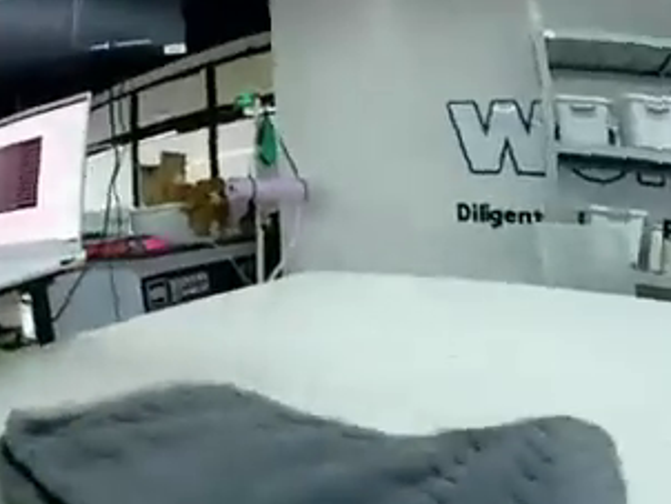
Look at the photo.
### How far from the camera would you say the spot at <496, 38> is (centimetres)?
254.7 centimetres.

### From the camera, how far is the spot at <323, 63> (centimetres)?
293.9 centimetres.

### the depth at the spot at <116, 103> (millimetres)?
4511 millimetres.

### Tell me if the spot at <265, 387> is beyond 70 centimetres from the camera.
No.

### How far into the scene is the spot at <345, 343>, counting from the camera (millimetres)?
595 millimetres.

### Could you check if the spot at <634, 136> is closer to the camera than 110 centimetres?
No.

